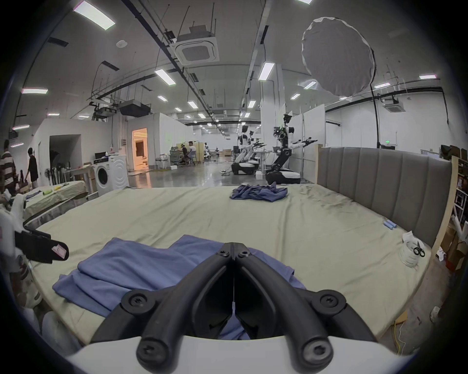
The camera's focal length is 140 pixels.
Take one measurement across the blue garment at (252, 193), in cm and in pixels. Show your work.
Actual size ≈ 36.4 cm
Edges: (230, 196), (287, 190)
Apparent size = √((287 − 230)² + (196 − 190)²) = 57 px
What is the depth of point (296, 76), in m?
5.12
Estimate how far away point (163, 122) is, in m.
6.12
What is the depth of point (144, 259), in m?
0.29
